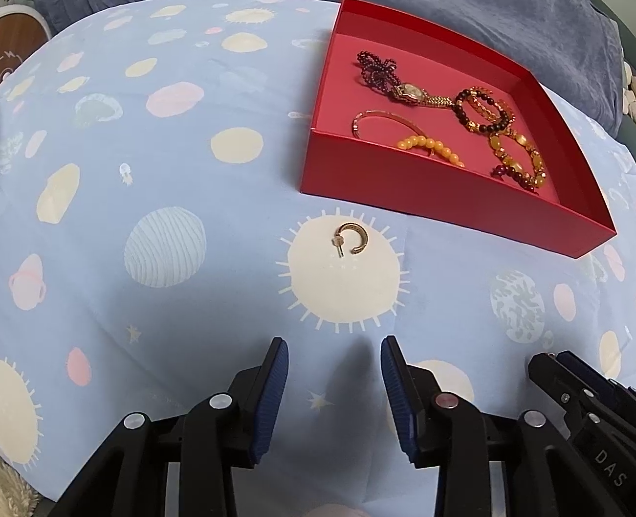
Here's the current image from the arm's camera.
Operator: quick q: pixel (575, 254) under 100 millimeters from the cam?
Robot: No
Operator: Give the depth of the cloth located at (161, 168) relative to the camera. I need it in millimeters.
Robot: Approx. 164 millimeters
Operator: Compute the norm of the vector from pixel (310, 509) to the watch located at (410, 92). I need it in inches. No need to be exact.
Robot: Approx. 11 inches
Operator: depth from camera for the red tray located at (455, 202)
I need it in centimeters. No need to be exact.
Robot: Approx. 16 centimeters
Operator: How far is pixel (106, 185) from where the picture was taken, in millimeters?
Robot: Approx. 153 millimeters
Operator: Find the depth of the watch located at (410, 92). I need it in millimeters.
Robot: Approx. 216 millimeters
